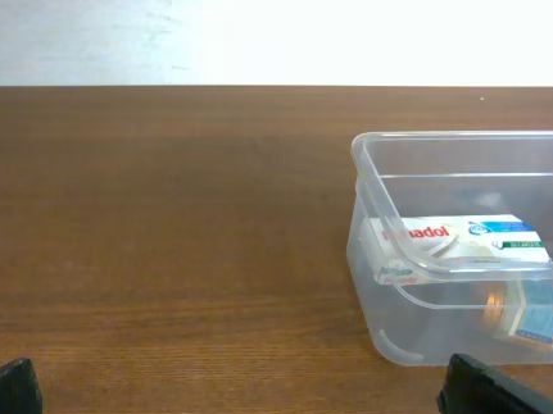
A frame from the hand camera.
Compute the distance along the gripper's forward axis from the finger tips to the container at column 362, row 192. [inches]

Looks like 6.8 inches.

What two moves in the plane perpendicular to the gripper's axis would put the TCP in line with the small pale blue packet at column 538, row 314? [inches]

The gripper should go 6.4 inches to the right and 2.7 inches down.

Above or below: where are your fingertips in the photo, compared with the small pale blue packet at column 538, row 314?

The fingertips appear below the small pale blue packet at column 538, row 314 in the photo.

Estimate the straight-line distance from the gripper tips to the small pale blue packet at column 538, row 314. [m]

Approximately 0.211 metres.

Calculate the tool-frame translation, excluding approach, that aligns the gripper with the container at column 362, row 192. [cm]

The in-plane displacement from the gripper axis to the container at column 362, row 192 amounts to 7.3 centimetres to the right and 2.1 centimetres down.

